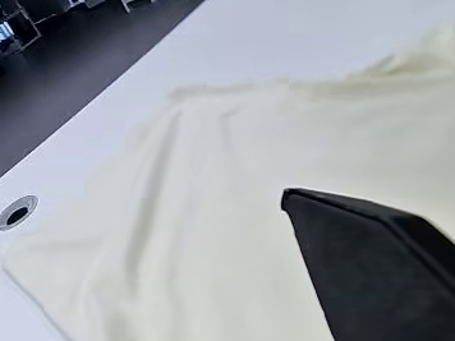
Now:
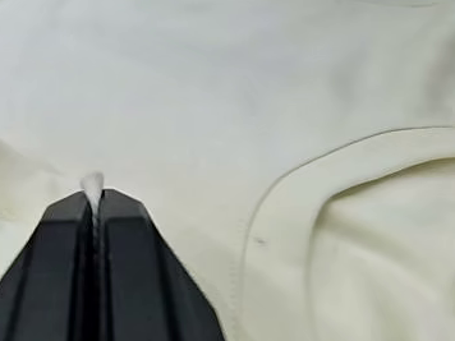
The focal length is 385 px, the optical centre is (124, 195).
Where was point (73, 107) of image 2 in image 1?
hidden
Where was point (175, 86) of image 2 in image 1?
hidden
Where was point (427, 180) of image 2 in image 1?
out of view
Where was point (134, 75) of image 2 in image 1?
hidden
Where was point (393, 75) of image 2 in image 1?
out of view
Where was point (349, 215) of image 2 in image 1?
out of view
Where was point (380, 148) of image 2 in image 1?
out of view
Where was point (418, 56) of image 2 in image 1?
out of view
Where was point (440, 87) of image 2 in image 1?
out of view
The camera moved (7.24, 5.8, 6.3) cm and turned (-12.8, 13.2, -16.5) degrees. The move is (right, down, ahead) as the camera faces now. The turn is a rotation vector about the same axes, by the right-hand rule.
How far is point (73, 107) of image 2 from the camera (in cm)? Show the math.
In image 1: hidden, so can't triangulate
Depth ~ 19.7 cm
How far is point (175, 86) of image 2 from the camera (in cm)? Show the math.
In image 1: hidden, so can't triangulate
Depth ~ 20.1 cm
